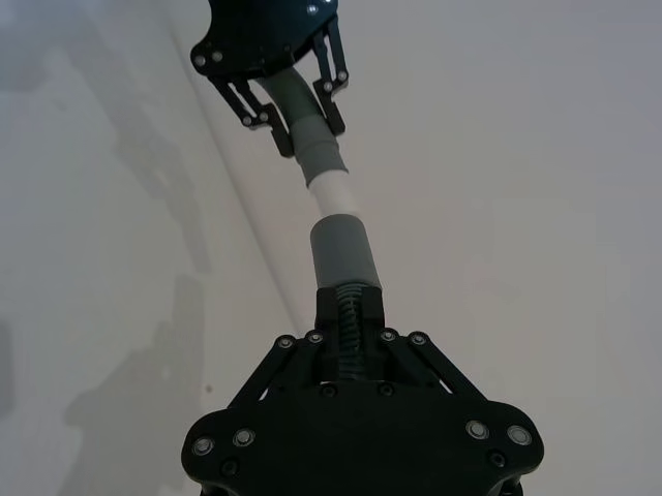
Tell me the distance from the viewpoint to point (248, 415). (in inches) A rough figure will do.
4 inches.
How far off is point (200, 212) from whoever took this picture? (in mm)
375 millimetres.
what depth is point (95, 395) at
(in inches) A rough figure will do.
10 inches.
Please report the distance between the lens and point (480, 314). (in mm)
424 millimetres.
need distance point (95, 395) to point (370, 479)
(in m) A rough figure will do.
0.22 metres.
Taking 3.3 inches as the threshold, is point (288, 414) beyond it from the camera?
Yes.
